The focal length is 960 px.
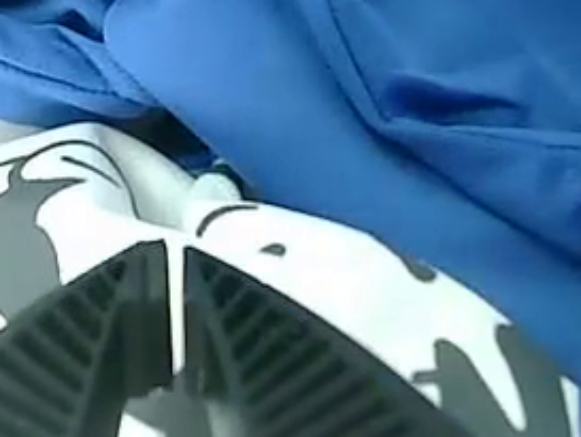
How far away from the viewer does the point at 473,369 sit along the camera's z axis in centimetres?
13.7

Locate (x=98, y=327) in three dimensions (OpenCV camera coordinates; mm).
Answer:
(-22, 12, 112)

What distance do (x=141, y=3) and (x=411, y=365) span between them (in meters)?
0.080

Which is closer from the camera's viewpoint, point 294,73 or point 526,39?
point 294,73

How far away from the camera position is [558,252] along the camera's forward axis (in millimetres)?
174

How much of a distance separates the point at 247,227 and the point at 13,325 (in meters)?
0.043

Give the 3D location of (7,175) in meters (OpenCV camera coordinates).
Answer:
(-0.048, -0.007, 0.160)

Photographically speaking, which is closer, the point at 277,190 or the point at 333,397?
the point at 333,397

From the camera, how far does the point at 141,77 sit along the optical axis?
169mm

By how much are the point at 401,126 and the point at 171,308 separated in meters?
0.056

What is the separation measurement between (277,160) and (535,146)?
0.142ft

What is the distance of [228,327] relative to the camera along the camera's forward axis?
11.3 cm

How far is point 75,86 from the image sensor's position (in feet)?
0.576

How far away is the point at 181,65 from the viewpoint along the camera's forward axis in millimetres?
164

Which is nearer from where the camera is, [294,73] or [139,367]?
[139,367]

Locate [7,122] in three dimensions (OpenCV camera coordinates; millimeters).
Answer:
(-58, -20, 194)

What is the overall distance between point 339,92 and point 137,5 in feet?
0.133

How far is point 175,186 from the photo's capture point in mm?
172

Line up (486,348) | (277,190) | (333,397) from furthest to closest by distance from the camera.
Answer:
(277,190), (486,348), (333,397)

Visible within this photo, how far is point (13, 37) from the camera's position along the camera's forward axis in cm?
17.2

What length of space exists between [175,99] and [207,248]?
4.0 cm

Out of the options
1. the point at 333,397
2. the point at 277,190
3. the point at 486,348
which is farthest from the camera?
the point at 277,190

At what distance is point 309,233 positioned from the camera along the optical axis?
0.141 meters
